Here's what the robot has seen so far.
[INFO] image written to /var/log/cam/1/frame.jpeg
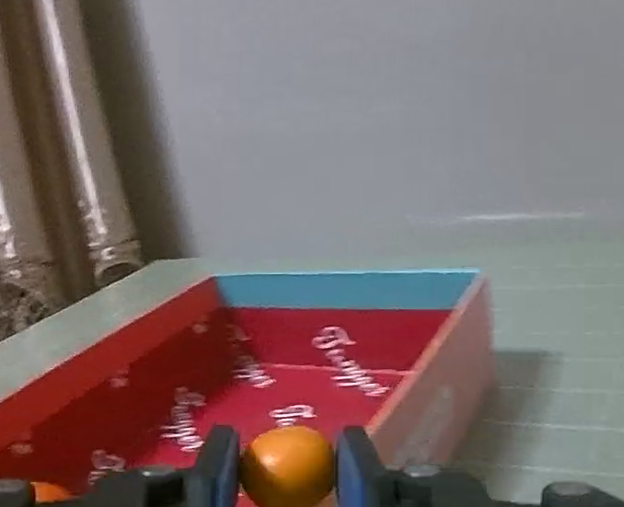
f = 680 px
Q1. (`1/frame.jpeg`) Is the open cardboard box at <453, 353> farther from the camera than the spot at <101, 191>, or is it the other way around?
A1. The spot at <101, 191>.

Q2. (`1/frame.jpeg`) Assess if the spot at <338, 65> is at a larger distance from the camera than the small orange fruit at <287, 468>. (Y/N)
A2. Y.

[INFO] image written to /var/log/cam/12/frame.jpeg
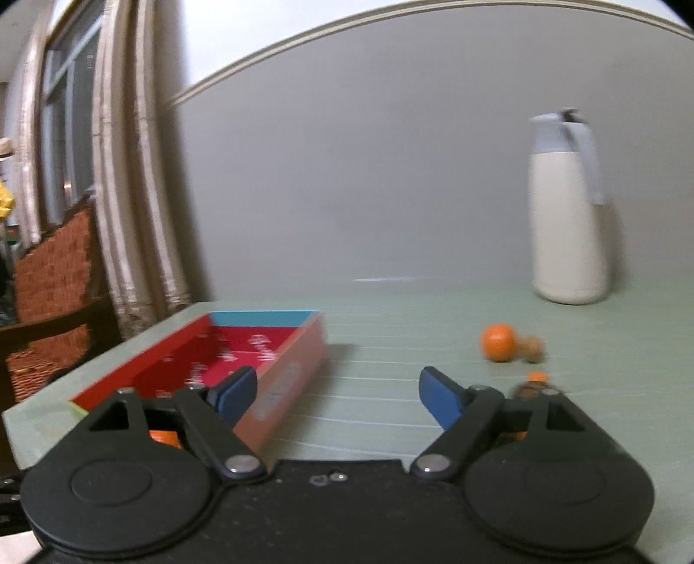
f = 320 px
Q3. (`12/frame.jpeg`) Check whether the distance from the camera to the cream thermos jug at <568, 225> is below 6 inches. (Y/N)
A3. N.

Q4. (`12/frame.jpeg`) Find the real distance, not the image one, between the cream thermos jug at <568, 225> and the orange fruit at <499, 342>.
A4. 8.4 inches.

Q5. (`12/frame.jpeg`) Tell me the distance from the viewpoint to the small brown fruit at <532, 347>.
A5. 10.7 inches.

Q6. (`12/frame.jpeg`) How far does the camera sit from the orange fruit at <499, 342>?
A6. 11.3 inches.

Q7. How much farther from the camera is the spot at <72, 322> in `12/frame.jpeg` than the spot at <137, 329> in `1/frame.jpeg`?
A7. 10.6 inches.

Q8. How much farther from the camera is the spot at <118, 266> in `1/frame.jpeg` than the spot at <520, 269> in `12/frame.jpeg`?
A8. 10.7 inches.

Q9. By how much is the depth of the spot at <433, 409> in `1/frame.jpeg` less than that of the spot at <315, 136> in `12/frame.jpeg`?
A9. 12.8 inches.

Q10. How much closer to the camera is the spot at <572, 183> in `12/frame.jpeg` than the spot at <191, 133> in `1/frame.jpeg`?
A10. 17.4 inches.

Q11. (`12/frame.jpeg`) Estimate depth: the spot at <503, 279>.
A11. 20.8 inches.

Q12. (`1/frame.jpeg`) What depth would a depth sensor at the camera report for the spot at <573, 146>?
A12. 21.7 inches.

